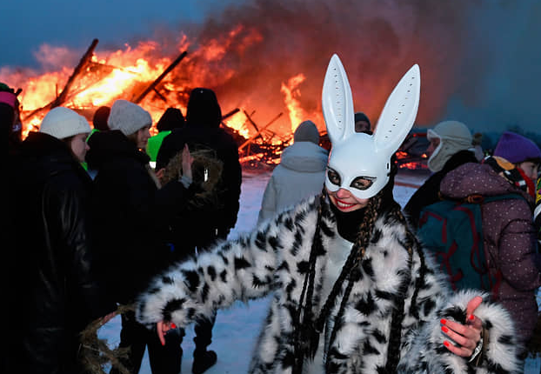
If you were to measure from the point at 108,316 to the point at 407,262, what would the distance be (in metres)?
1.71

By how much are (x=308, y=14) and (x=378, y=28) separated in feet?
11.1

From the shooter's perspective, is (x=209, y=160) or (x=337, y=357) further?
(x=209, y=160)

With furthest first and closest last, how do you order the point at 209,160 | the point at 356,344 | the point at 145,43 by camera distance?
the point at 145,43 > the point at 209,160 > the point at 356,344

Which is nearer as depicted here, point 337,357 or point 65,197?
point 337,357

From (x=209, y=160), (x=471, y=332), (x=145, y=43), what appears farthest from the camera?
(x=145, y=43)

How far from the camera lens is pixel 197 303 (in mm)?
1946

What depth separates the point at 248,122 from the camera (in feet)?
63.7

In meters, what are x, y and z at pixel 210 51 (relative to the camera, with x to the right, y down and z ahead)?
(-2.60, -5.92, 19.33)

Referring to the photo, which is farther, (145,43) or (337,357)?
(145,43)

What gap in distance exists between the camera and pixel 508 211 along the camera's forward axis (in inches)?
105

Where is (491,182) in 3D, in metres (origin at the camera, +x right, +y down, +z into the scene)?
(1.35, -0.03, 2.72)

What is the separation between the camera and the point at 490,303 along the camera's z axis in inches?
63.8

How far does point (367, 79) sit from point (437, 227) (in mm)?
19337

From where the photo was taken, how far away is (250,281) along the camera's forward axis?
6.70 ft

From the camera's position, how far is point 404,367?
1.77m

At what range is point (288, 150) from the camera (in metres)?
4.04

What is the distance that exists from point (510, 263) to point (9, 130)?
2915 mm

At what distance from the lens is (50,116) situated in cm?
265

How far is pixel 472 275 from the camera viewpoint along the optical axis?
9.04ft

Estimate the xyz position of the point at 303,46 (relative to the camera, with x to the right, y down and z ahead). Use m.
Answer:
(1.55, -6.52, 20.53)

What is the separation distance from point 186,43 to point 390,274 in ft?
62.3

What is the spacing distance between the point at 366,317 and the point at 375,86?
67.5 ft
